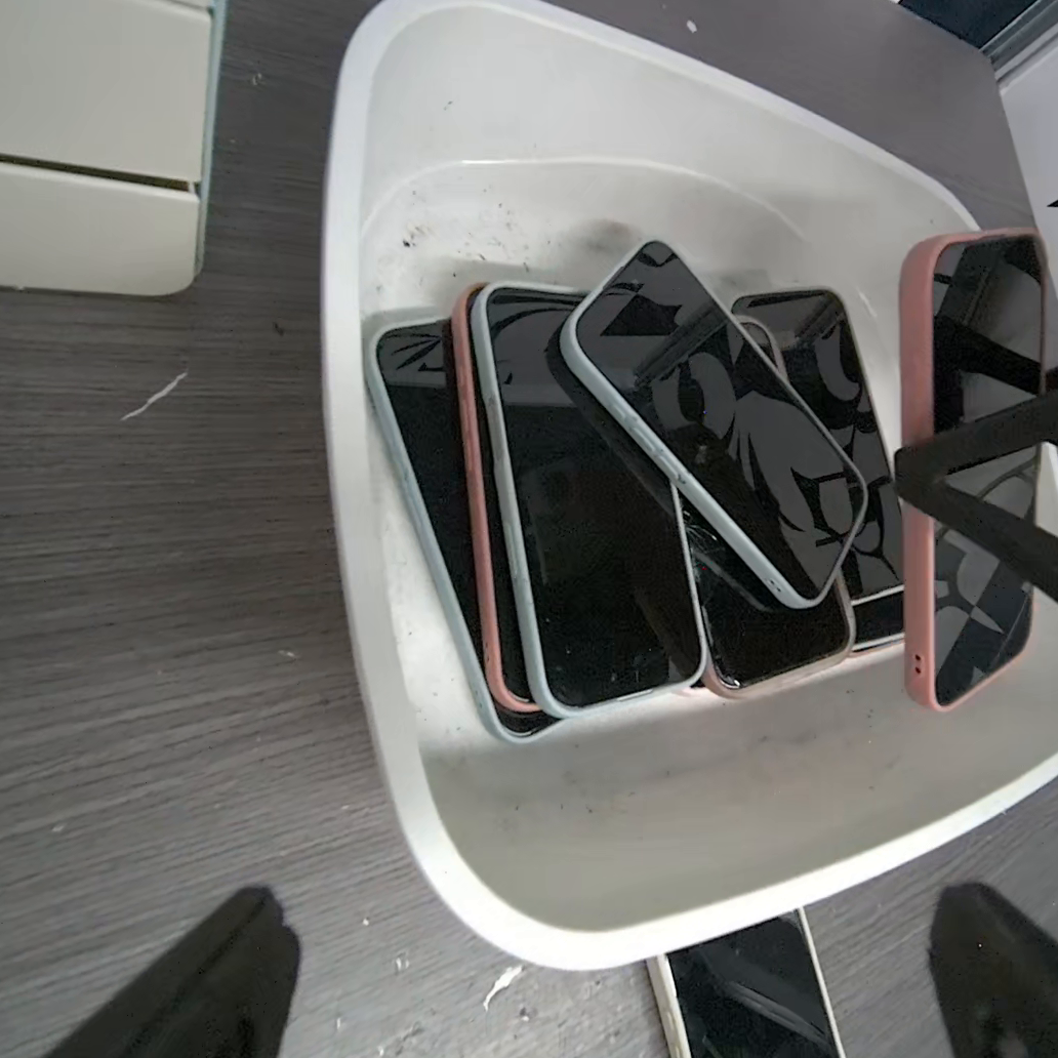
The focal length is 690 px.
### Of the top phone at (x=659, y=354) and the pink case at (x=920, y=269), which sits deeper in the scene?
the top phone

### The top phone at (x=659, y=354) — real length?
15.3 cm

